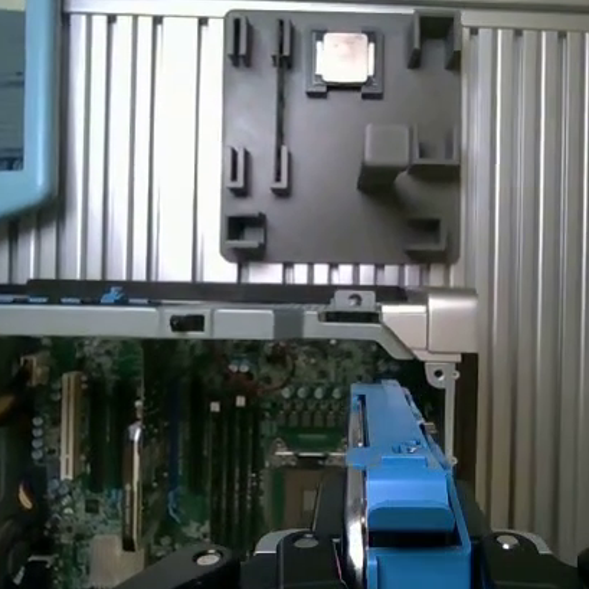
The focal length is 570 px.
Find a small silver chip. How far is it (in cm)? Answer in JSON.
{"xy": [344, 56], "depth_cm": 47.6}
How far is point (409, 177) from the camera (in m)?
0.493
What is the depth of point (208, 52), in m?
0.494
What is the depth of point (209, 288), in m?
0.474
